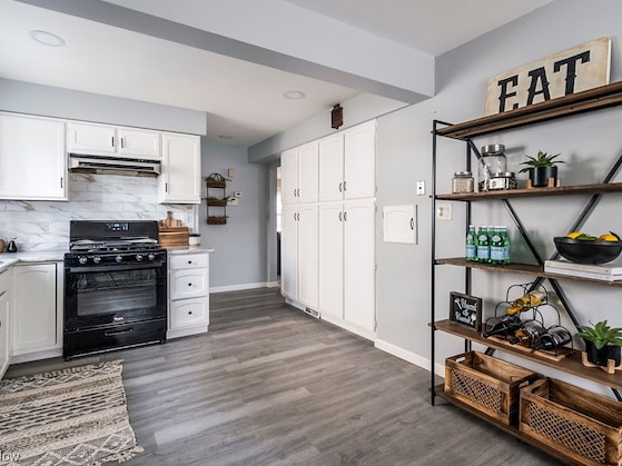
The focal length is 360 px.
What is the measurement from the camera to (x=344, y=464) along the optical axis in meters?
1.78

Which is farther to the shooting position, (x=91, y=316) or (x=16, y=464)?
(x=91, y=316)

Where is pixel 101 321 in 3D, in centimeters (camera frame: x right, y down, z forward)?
(-188, 80, 321)

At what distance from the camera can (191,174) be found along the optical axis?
4.04 meters

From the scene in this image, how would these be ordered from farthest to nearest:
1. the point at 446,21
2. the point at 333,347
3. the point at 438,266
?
the point at 333,347 > the point at 438,266 > the point at 446,21

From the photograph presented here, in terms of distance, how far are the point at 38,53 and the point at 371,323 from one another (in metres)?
3.48

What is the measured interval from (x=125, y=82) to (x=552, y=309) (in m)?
3.70

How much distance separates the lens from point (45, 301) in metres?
3.03

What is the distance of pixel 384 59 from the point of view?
243cm

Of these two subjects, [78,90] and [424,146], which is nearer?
[424,146]

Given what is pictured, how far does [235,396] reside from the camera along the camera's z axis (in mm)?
2449

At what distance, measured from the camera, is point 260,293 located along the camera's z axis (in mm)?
5752

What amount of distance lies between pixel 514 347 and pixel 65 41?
11.2ft

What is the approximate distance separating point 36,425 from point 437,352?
8.79ft

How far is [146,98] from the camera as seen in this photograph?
359 cm

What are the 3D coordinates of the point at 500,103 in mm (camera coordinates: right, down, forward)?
(1193, -814, 2230)

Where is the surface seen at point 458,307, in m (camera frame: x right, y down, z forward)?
(0.98, 0.50, 2.36)

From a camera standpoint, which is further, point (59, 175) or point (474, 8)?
point (59, 175)

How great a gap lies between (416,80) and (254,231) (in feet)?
13.3

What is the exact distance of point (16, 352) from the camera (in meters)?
2.94

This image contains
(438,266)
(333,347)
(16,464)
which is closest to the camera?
(16,464)

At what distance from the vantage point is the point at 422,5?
6.72 feet

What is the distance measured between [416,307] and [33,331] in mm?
3197
